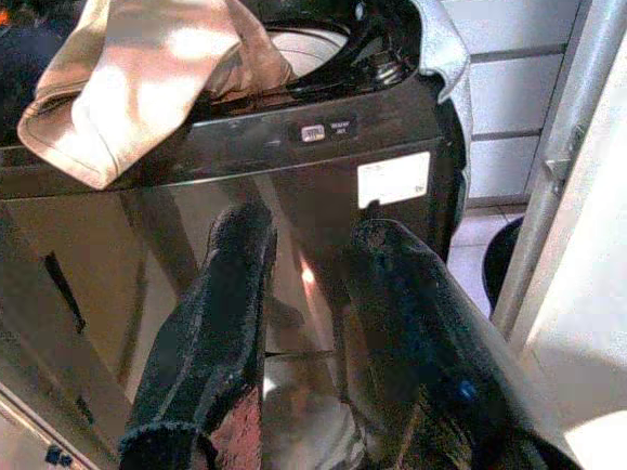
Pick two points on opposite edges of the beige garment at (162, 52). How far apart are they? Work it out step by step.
True size ≈ 21.9 cm
Opposite edges: (18, 135), (243, 6)
Size in the image = sqrt((243 - 18)^2 + (135 - 6)^2) = 259 px
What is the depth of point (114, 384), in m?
0.59
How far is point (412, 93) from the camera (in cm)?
34.3
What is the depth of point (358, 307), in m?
0.09
